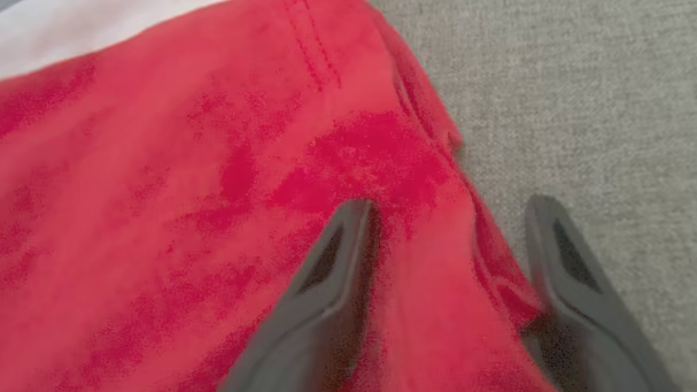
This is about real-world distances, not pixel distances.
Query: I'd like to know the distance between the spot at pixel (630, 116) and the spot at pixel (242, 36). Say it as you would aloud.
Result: Ten centimetres
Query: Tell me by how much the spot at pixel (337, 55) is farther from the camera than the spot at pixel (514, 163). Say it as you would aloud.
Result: Three centimetres
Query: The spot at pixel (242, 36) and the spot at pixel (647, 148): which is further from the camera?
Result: The spot at pixel (242, 36)
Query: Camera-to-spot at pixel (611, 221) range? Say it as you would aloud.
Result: Nine centimetres
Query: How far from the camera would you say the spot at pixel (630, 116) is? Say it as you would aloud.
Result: Ten centimetres
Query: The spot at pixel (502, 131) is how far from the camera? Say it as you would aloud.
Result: Ten centimetres
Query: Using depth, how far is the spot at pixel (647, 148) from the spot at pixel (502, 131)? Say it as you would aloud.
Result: Three centimetres
